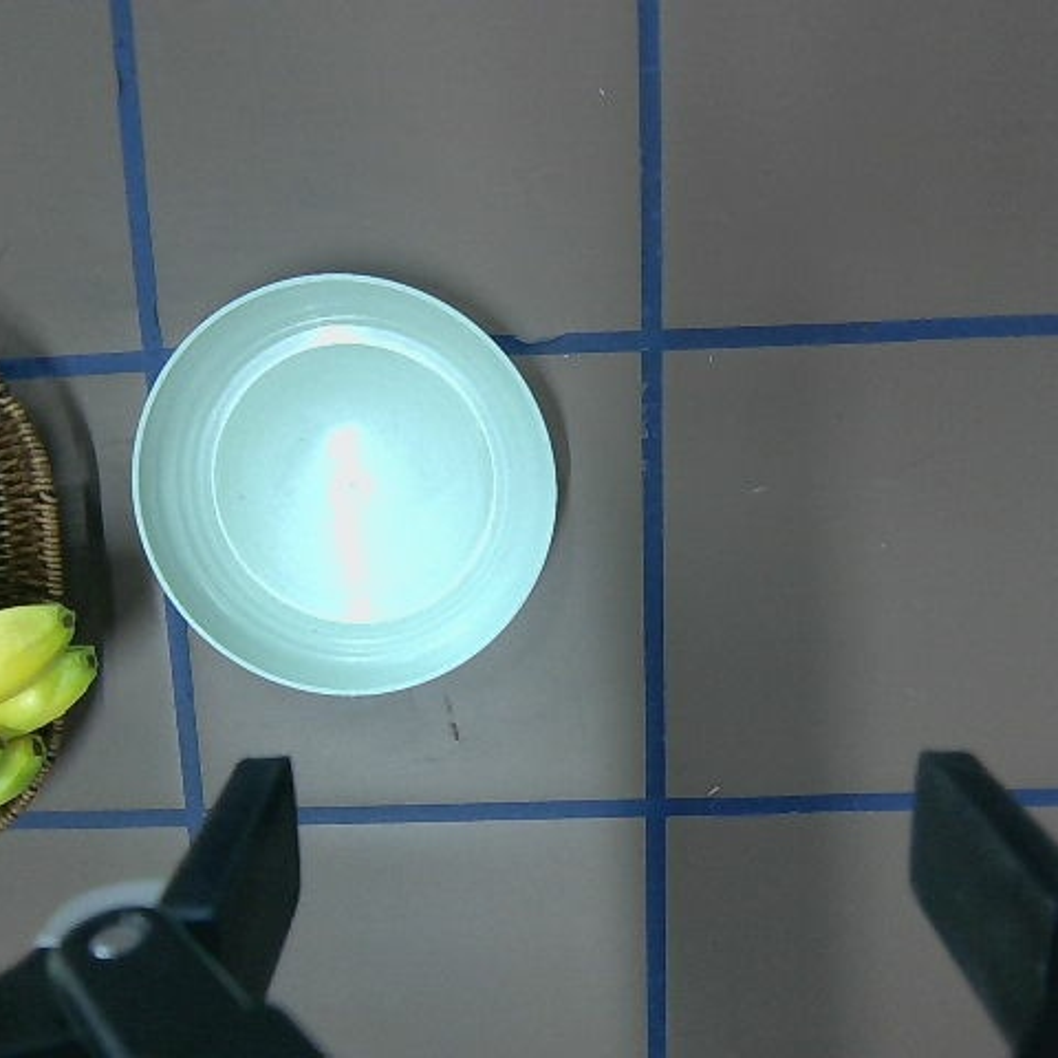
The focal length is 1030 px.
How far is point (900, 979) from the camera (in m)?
0.546
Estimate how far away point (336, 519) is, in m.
0.499
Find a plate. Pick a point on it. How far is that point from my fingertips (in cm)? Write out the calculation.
Where the fingertips would meet: pixel (603, 775), depth ≈ 15.9 cm
Plate: pixel (347, 463), depth ≈ 49.5 cm
Forward = object depth - fingertip depth = 49.5 - 15.9 = 33.6 cm
Right of the fingertips ≈ -9.9 cm
Down from the fingertips ≈ -6.8 cm
Straight-line distance = √(forward² + right² + down²) = √(33.6² + (-9.9)² + (-6.8)²) = 35.7 cm
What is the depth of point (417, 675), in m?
0.496
